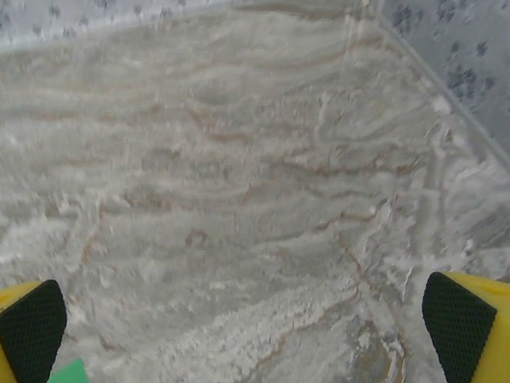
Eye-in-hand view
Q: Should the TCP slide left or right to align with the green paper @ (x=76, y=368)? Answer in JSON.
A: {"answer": "left"}
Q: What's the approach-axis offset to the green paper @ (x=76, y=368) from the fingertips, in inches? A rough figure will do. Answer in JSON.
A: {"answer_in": 3}
